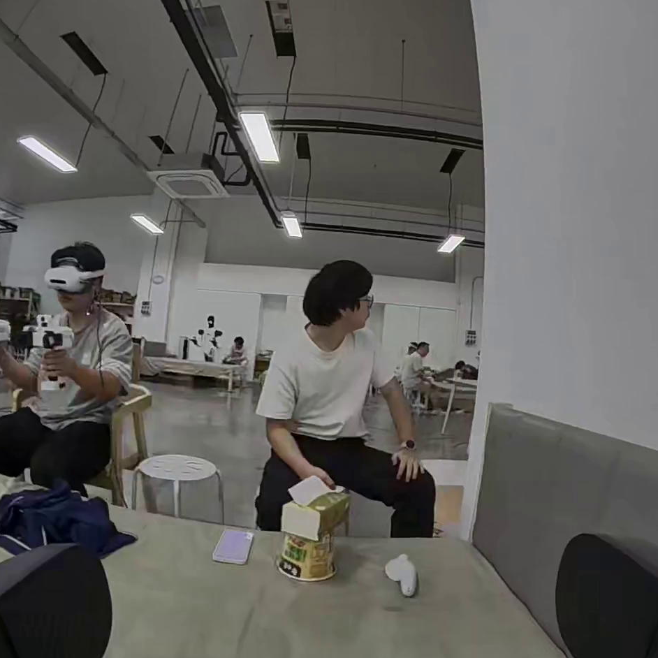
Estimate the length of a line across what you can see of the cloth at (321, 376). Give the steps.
Physical span ≈ 37.2 cm
Edges: (275, 354), (365, 397)
Apparent span = √((365 - 275)² + (397 - 354)²) = 100 px
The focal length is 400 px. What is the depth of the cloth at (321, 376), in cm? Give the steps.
Depth = focal length · physical span / apparent span = 400 · 37.2 / 100 = 148.8 cm
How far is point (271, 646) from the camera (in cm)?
51.5
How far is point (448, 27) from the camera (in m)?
4.03
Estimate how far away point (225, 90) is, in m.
3.75
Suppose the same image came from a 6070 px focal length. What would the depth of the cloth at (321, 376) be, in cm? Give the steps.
Depth = focal length · physical span / apparent span = 6070 · 37.2 / 100 = 2258.0 cm
